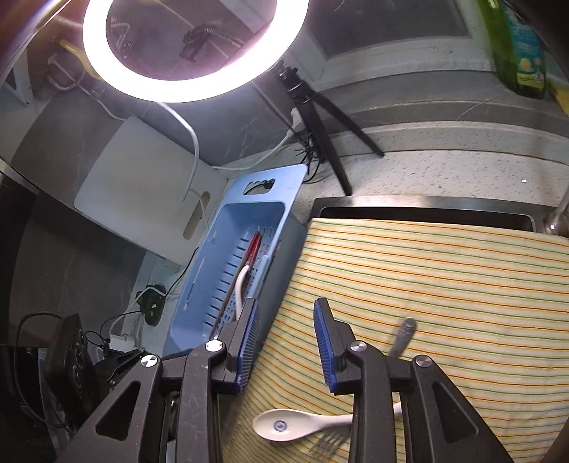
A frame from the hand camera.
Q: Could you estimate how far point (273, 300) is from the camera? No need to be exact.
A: Approximately 11 inches.
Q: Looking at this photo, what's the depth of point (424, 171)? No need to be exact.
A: About 11 inches.
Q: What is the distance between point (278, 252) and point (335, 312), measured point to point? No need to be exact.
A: Somewhere around 4 inches.
